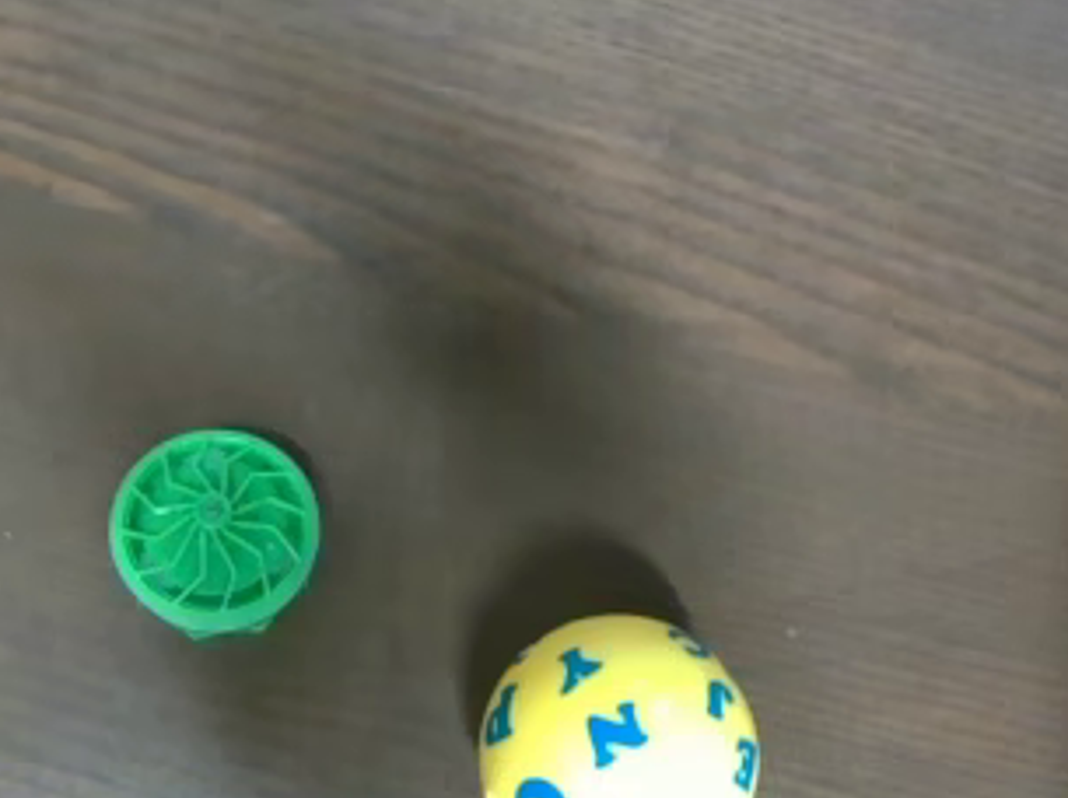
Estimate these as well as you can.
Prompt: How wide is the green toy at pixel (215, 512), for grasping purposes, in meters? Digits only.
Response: 0.051

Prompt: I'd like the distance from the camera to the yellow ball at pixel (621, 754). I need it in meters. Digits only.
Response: 0.244

